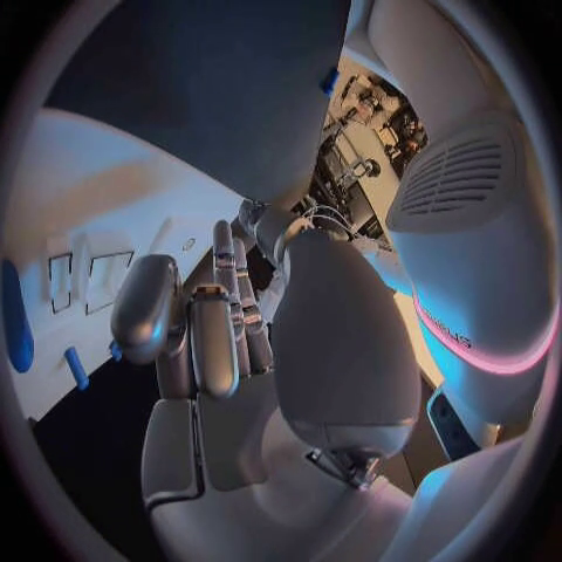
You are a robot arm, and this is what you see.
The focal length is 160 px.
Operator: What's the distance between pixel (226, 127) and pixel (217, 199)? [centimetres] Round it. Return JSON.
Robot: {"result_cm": 9}
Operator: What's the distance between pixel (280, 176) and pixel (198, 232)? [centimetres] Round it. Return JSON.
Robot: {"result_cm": 19}
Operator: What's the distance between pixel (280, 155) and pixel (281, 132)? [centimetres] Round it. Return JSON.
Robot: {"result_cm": 5}
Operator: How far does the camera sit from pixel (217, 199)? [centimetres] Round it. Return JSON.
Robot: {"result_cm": 19}
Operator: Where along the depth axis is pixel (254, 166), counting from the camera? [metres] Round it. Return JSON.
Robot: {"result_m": 0.20}
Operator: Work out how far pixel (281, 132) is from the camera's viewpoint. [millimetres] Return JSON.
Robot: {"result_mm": 175}
